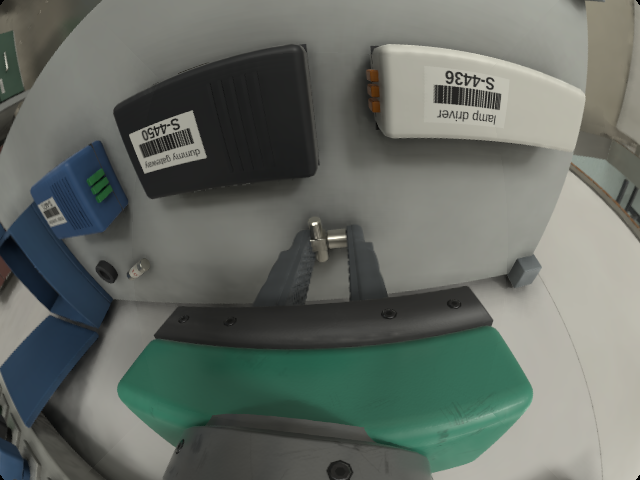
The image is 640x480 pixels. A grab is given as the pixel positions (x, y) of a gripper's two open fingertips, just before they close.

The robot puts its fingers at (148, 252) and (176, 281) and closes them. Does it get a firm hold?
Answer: No

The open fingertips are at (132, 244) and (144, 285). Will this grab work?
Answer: No

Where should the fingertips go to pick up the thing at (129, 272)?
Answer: [[128, 257], [148, 275]]

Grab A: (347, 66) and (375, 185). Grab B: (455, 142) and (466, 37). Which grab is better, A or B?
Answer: B

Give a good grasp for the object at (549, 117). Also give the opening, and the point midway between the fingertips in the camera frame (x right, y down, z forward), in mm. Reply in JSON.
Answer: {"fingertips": [[480, 146], [488, 41]], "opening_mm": 70, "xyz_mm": [101, -87, 101]}

